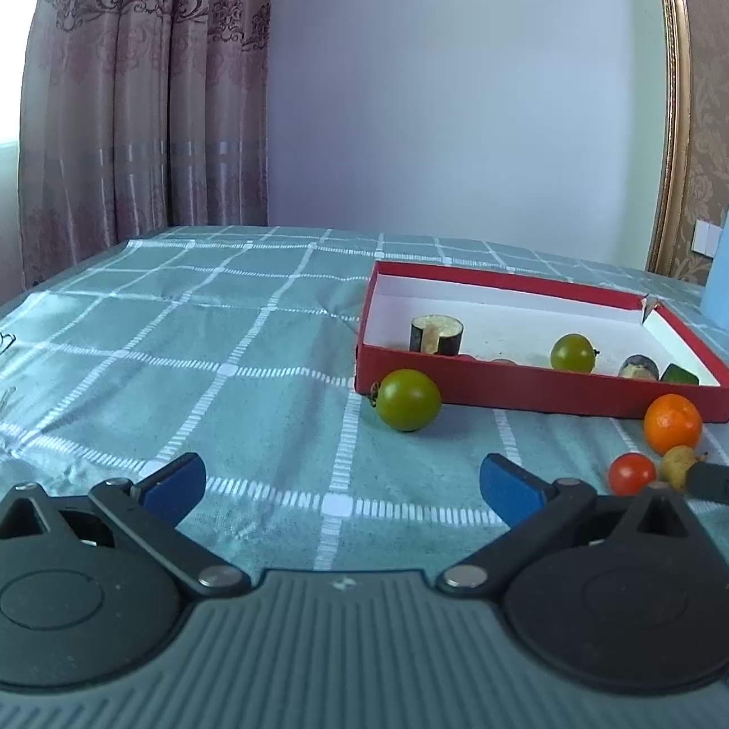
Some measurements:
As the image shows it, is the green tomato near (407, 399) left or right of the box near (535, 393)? left
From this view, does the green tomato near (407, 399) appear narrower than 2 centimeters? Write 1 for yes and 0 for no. 0
